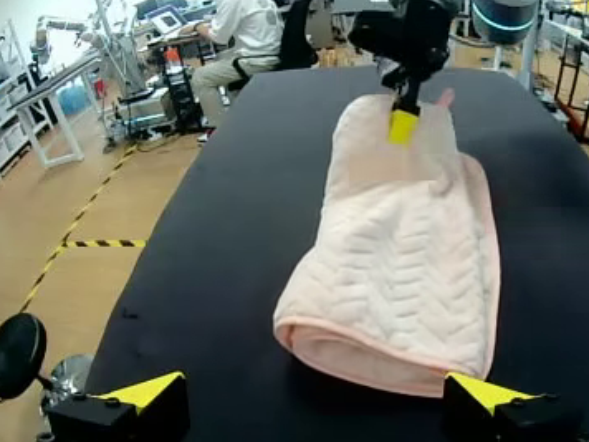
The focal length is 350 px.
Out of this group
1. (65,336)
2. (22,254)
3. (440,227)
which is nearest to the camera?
(440,227)

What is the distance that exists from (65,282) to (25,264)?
53.6 cm

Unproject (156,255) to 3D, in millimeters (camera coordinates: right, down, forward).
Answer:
(-176, 42, 421)

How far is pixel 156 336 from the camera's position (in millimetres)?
328

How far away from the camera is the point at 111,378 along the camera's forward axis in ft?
0.97

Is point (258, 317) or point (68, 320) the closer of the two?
point (258, 317)

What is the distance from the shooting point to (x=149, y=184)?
208.2 centimetres

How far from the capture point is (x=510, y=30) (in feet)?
1.21

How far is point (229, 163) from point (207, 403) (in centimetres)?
38.4

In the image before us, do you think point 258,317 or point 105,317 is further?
point 105,317

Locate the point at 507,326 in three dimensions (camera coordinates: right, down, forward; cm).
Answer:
(19.7, 9.6, 27.2)

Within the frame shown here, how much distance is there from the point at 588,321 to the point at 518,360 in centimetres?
10.1

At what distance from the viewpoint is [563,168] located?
1.429ft

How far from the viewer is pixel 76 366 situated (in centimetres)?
113.5

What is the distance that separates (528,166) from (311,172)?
336mm

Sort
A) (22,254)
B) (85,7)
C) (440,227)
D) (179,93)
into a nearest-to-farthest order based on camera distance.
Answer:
1. (440,227)
2. (22,254)
3. (179,93)
4. (85,7)

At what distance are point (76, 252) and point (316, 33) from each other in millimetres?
3198

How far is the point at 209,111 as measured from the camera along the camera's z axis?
2171 mm

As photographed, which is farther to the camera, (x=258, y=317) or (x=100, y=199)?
(x=100, y=199)

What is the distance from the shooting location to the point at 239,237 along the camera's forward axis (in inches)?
16.56

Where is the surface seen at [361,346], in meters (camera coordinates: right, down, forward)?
(0.048, 0.091, 0.240)

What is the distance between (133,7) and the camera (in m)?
2.59

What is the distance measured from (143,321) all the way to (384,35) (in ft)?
1.36
